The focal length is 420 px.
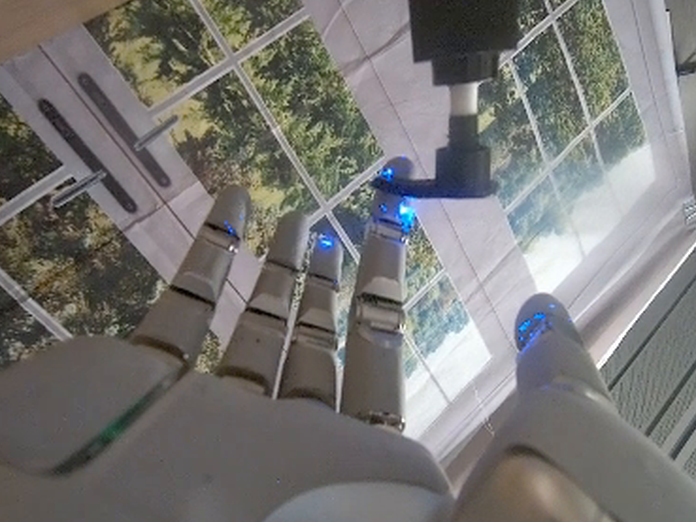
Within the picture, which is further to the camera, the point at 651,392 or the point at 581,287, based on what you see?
the point at 651,392

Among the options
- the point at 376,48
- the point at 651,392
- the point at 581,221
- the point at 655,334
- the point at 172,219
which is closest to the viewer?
the point at 172,219

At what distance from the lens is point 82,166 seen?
18.60 inches

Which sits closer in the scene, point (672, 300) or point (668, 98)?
point (668, 98)

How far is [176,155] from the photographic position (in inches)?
20.01

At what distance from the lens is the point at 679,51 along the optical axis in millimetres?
1632

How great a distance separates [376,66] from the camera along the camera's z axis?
0.597 m

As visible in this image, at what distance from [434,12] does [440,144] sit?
1.789 feet

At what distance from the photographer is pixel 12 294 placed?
459mm

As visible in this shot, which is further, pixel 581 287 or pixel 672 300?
pixel 672 300

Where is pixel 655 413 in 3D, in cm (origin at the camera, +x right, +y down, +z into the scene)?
(104.5, 47.9, 132.0)

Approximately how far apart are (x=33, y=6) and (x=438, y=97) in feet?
1.541

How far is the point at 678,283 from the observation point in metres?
1.688

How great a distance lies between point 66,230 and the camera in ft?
1.551

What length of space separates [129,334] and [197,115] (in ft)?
0.808

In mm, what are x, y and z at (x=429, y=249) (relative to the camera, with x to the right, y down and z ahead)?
(130, -15, 661)

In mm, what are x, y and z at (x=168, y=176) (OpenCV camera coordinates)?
(-201, -87, 506)

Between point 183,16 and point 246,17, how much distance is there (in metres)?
0.068

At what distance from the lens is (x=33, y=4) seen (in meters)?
0.377

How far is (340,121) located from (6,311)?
1.397 ft

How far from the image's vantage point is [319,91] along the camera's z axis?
1.870 ft

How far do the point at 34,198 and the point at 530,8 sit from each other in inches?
28.59

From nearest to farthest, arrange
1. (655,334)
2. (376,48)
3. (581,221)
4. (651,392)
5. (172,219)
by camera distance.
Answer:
(172,219) → (376,48) → (581,221) → (651,392) → (655,334)
